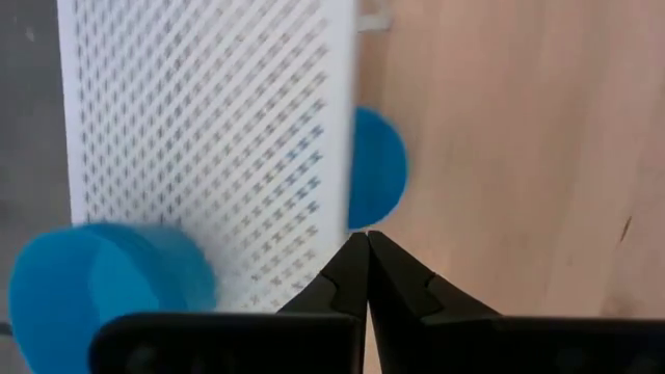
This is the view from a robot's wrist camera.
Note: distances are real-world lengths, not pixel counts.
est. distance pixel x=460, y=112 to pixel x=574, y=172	12 cm
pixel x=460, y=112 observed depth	33 cm
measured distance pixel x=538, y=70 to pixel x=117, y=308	39 cm
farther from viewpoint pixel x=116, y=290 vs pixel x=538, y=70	pixel x=538, y=70
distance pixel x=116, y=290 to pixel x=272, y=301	10 cm
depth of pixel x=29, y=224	137 cm
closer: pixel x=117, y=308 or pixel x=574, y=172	pixel x=117, y=308
